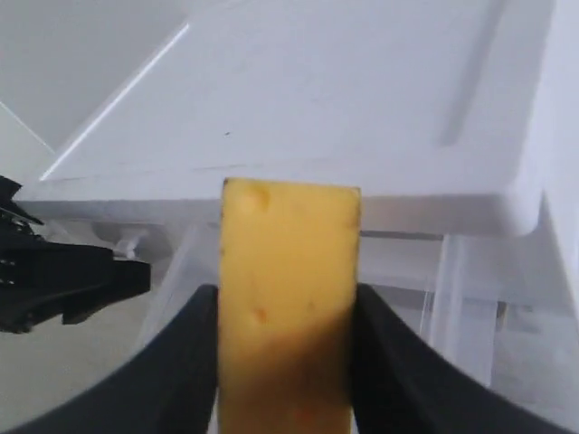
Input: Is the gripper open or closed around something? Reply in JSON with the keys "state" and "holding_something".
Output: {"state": "closed around an object", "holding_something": true}
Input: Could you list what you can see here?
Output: There is a yellow-orange block-like object between dark gripper fingers, a white surface or lid with a rounded edge, pale panels beneath it, and a black mechanical part at the left.
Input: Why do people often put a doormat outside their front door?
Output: To wipe dirt off shoes
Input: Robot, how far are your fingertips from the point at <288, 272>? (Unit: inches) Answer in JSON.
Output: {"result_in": 0.9}
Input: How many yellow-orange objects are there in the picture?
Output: There is one yellow-orange object.
